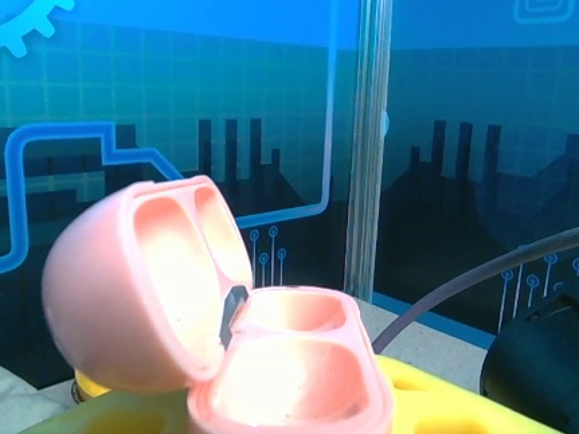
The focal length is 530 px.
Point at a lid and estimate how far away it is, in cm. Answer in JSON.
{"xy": [141, 274], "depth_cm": 5.3}
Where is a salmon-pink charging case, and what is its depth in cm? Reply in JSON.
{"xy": [290, 406], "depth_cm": 6.1}
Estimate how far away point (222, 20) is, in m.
0.677
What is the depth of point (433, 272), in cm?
83.7
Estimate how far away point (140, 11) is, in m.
0.601
